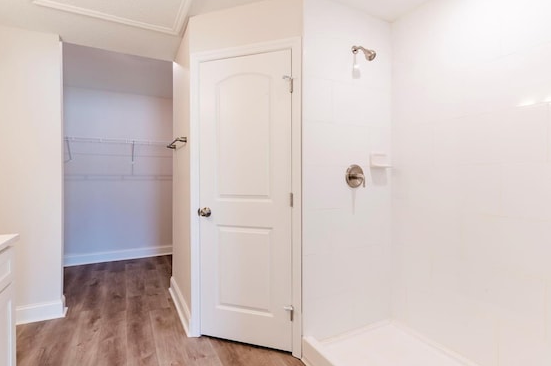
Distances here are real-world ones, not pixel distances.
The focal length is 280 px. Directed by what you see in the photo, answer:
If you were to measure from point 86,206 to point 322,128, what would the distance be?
3527 mm

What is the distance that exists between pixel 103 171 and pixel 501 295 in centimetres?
433

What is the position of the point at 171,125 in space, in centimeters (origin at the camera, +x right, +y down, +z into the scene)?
(-160, -88, 419)

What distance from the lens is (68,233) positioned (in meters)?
3.60

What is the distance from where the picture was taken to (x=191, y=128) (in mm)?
1971

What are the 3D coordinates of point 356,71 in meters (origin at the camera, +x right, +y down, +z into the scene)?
(0.56, -0.77, 1.92)

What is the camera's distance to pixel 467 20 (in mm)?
1631

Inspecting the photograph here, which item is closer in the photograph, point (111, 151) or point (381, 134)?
point (381, 134)

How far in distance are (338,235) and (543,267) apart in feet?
3.27

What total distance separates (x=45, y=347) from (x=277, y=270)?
5.43 ft

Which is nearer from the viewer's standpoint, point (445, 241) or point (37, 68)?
point (445, 241)

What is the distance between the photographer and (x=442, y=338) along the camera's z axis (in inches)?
70.2

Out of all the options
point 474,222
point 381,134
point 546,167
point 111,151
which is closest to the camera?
point 546,167

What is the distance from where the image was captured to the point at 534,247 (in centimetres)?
139

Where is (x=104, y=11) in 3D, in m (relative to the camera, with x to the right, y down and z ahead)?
(-1.19, -1.19, 1.87)

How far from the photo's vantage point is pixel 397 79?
2.02 m

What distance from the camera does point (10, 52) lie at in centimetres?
208

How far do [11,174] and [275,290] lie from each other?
7.28 feet

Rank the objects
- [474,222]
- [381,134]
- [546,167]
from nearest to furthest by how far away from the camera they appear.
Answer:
[546,167] < [474,222] < [381,134]

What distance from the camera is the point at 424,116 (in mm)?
1857

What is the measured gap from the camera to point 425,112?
6.07 feet

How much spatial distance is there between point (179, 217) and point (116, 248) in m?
2.05
